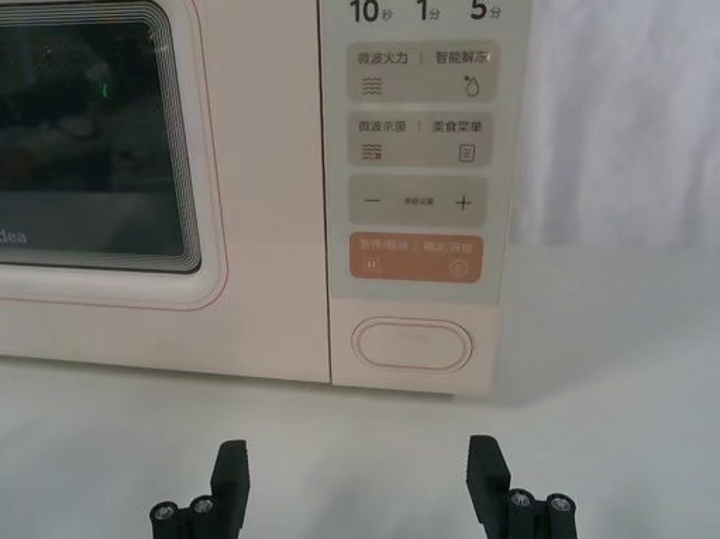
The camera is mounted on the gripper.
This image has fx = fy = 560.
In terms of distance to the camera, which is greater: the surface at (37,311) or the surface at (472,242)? the surface at (37,311)
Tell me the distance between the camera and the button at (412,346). approximately 0.271 meters
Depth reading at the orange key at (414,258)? approximately 0.250 meters
